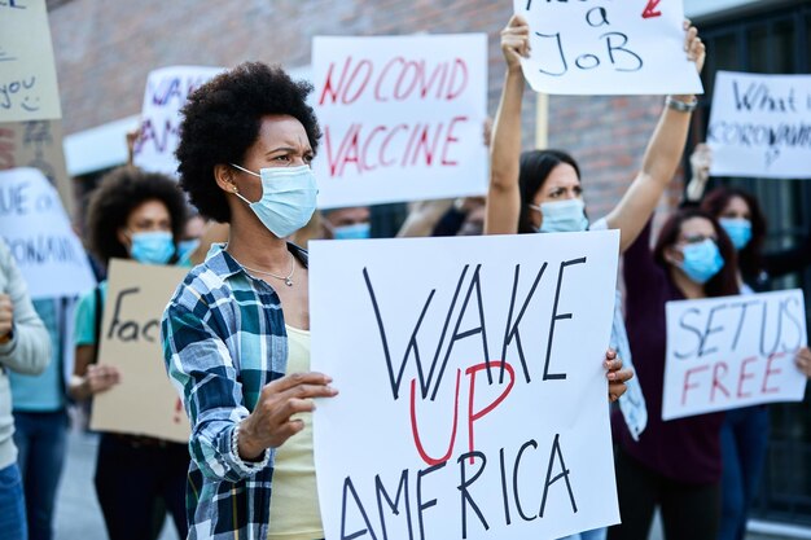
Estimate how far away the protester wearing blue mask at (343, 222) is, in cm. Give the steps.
Endpoints: (323, 222), (370, 222)
Physical span ≈ 20.8 cm
Span in the image = 370 - 323 = 47 px
Focal length ≈ 1090 px
Depth = focal length × physical span / span in the image = 1090 × 20.8 / 47 = 482.4 cm
